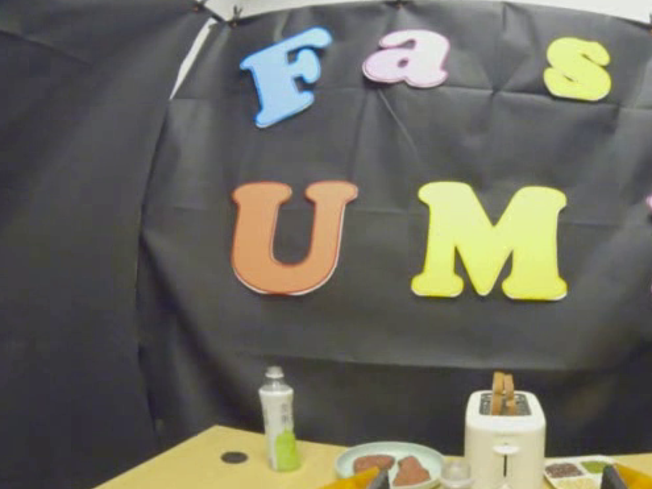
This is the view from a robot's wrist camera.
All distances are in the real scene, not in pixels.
The spot at x=502, y=244 and the spot at x=594, y=307 sit about 25.8 centimetres from each other.
Between the spot at x=594, y=307 and the spot at x=260, y=248, the one closer to the camera is the spot at x=594, y=307.
From where the picture was taken, the spot at x=269, y=128 is about 109.0 centimetres away.
Relative to the camera, the spot at x=420, y=75 sits at a depth of 100.8 centimetres.
The actual distance between the spot at x=420, y=75 and the spot at x=260, y=248 is close to 62.3 centimetres.
